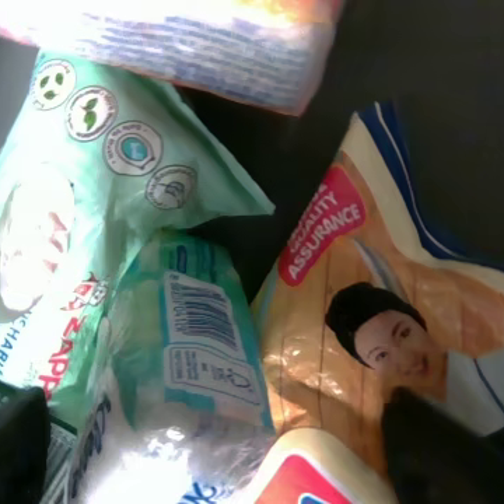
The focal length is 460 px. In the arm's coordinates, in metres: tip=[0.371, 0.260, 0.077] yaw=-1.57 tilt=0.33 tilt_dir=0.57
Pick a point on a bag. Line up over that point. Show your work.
Bag: pixel (114, 168)
Going straight down, the gripper lands at: (207, 413)
Error right in the picture ≈ -0.027 m
Error up in the picture ≈ 0.050 m
Picture right, in the arm's axes = (cos(yaw), sin(yaw)) = (cos(-1.57), sin(-1.57)) = (0.001, -1.000)
Picture up, in the arm's axes = (-sin(yaw), cos(yaw)) = (1.000, 0.001)
Move = error right · picture right + error up · picture up = -0.027 · (0.001, -1.000) + 0.050 · (1.000, 0.001) = (0.050, 0.027) m
New position = tip + move = (0.371, 0.260) + (0.050, 0.027) = (0.421, 0.287) m
Distance to move = √(0.050² + 0.027²) = 0.057 m
Lined up to begin with (within 0.02 m)? 0.057 ≥ 0.02, so no
